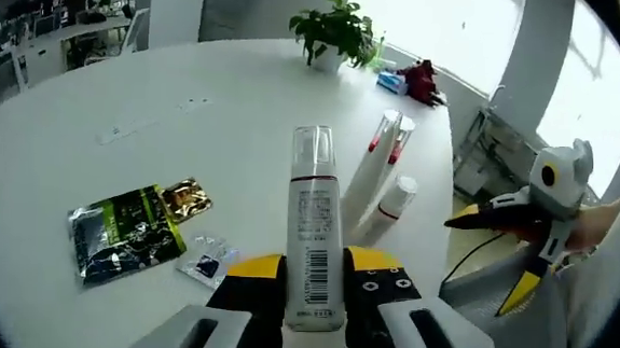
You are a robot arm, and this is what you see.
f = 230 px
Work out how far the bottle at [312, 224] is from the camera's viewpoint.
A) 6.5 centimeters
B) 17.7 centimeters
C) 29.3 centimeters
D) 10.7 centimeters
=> D
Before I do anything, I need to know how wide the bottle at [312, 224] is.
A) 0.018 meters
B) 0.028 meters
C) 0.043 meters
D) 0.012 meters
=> B
